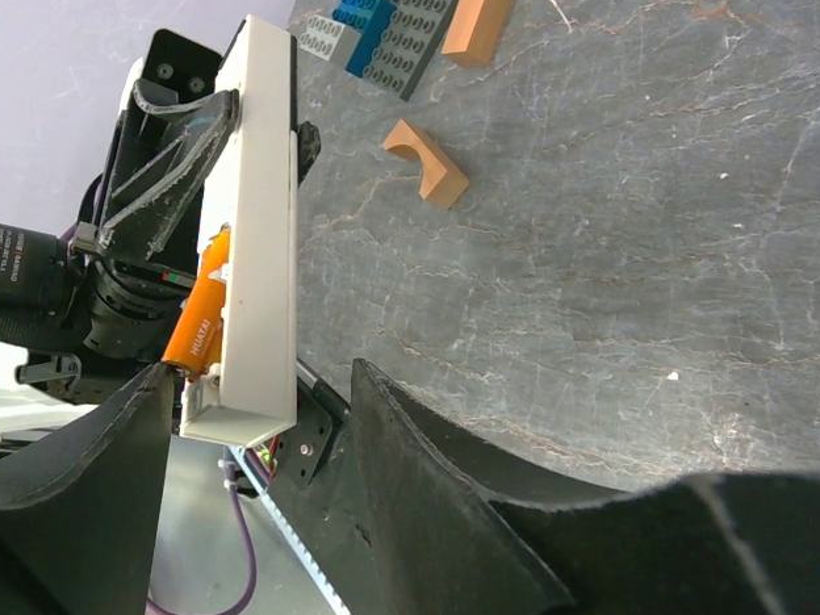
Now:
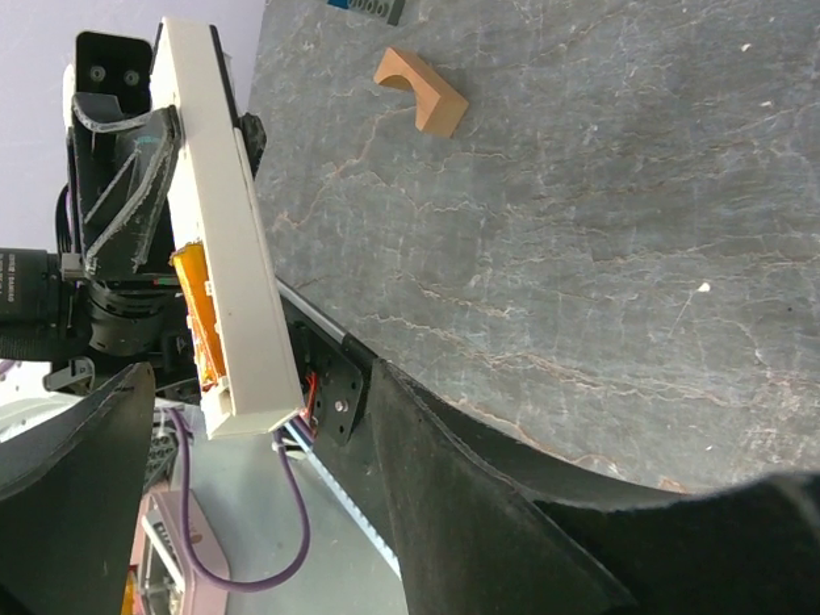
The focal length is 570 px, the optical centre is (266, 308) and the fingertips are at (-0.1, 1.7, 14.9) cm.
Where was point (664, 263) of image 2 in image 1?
[639, 350]
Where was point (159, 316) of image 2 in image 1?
[159, 322]
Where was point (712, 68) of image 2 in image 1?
[694, 188]
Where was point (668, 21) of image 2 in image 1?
[659, 142]
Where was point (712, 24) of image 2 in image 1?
[697, 151]
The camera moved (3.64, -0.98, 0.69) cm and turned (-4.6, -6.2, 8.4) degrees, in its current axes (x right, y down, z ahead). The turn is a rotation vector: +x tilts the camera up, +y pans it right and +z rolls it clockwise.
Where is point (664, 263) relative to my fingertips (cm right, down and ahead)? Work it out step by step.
Same point in image 1: (639, 350)
Lens distortion: small
With the camera's turn undone = (639, 350) rotated by (4.6, 6.2, -8.4) degrees = (733, 242)
Disparity in x = 733 - 664 = 69 px
Pixels from centre = 733 - 266 = 467 px
Depth = (focal length × move right - pixels from centre × move ahead) / disparity = (570 × 3.64 - 467 × 0.69) / 69 = (2074.8 - 322.23) / 69 = 1752.57 / 69 = 25.4 cm
Right of the camera ≈ 18.0 cm
Down from the camera ≈ -2.0 cm
Offset = (right, down, depth) - fingertips = (18.0, -2.0, 25.4) - (-0.1, 1.7, 14.9) = (18.1, -3.7, 10.5) cm
Between the fingers? no
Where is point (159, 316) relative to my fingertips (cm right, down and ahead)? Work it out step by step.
Same point in image 1: (159, 322)
Lens distortion: small
With the camera's turn undone = (159, 322) rotated by (4.6, 6.2, -8.4) degrees = (221, 287)
Disparity in x = 221 - 159 = 62 px
Pixels from centre = 221 - 266 = -45 px
Depth = (focal length × move right - pixels from centre × move ahead) / disparity = (570 × 3.64 - (-45) × 0.69) / 62 = (2074.8 - (-31.05)) / 62 = 2105.85 / 62 = 34.0 cm
Right of the camera = (x - centre x) × depth / focal length = (159 - 266) × 34.0 / 570 = -6.4 cm
Down from the camera = (y - centre y) × depth / focal length = (316 - 308) × 34.0 / 570 = 0.5 cm
Offset = (right, down, depth) - fingertips = (-6.4, 0.5, 34.0) - (-0.1, 1.7, 14.9) = (-6.3, -1.2, 19.1) cm
Between the fingers? no
